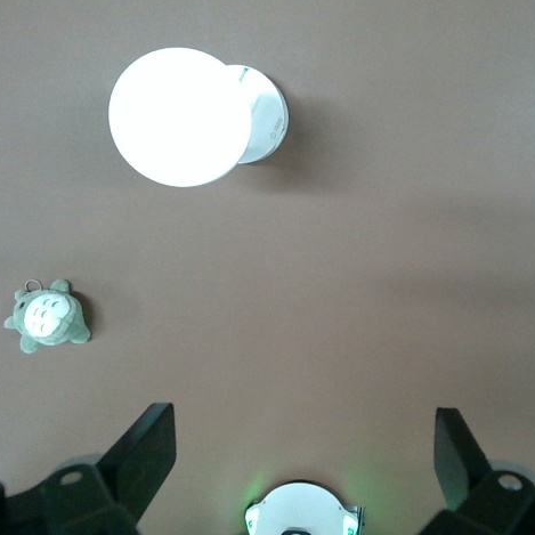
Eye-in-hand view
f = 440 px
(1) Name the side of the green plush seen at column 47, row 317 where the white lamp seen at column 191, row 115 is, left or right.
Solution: Right
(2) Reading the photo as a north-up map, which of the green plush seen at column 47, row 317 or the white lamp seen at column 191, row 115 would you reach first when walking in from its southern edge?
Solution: The green plush
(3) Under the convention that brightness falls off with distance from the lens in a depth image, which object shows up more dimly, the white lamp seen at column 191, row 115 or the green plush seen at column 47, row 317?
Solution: The green plush
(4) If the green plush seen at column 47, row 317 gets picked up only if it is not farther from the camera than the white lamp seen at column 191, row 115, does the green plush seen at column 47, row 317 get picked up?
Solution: No
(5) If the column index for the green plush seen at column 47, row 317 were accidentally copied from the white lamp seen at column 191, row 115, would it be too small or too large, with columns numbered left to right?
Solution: Too large
